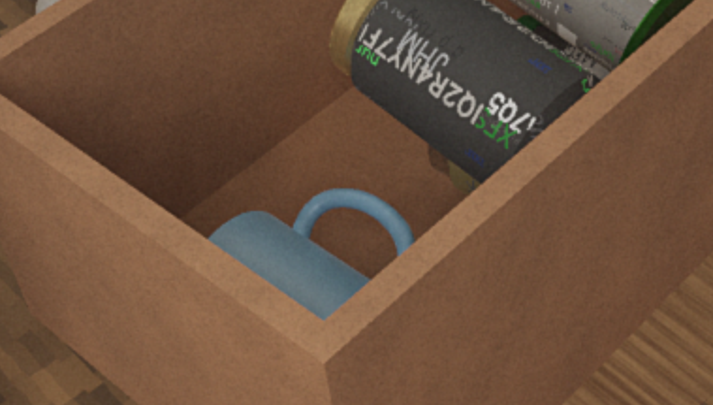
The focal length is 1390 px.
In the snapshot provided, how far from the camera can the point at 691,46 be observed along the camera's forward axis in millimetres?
608

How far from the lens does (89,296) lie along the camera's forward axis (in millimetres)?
664

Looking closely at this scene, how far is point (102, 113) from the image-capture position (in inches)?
28.11

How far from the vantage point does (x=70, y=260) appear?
0.65m

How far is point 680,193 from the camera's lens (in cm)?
67.3

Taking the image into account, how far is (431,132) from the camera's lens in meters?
0.67

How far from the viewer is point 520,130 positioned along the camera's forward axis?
0.64 m

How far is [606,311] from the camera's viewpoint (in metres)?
0.67
